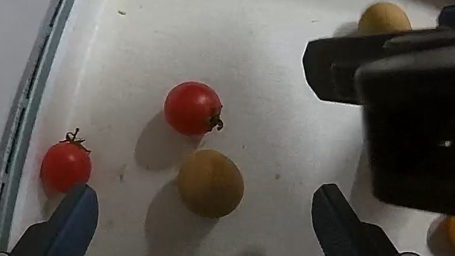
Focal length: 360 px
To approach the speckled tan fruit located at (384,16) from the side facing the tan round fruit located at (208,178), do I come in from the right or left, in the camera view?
left

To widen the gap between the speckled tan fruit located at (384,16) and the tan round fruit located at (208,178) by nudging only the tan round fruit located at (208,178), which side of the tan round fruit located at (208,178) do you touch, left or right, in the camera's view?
right

